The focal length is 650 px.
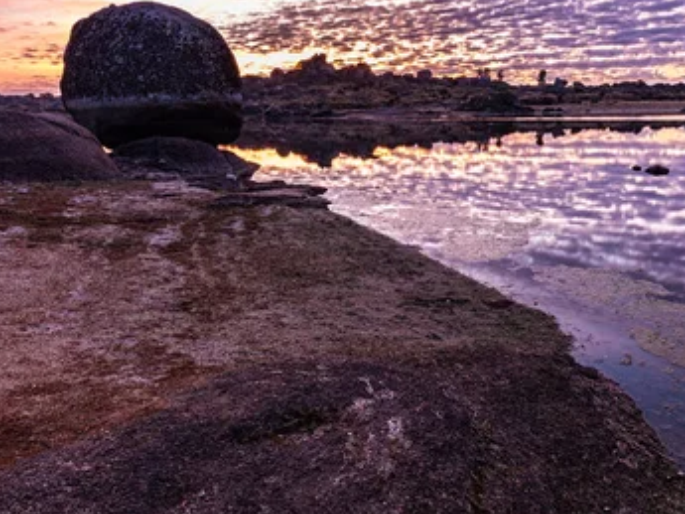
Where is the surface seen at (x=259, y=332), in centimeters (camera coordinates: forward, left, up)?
(671, 82, -75)

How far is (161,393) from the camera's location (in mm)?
5059

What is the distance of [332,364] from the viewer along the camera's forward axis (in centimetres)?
563

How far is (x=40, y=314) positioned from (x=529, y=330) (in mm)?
5268

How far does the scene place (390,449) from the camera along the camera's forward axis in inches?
166

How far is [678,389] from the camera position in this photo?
6418 mm

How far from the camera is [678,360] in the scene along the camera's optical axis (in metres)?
7.05

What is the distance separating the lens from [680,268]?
10295 mm

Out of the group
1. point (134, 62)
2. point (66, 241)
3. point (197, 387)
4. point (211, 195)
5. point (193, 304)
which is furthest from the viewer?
point (134, 62)

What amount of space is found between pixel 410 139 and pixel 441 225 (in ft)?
92.1

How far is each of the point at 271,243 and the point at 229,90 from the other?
14.4 m

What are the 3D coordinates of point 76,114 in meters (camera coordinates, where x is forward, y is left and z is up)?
(24.06, 9.36, 5.10)

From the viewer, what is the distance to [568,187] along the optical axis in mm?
18711

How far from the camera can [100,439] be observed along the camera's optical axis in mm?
4294

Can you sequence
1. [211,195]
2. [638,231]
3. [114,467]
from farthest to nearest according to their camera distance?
[211,195]
[638,231]
[114,467]

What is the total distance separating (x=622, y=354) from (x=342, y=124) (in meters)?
55.6

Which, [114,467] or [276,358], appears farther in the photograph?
[276,358]

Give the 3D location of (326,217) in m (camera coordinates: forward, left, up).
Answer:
(13.68, 0.31, 0.83)

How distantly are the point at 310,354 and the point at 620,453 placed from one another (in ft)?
8.99

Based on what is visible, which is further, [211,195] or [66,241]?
[211,195]

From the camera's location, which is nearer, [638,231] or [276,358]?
[276,358]

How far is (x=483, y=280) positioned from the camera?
32.7 ft

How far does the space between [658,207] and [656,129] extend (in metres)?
34.8
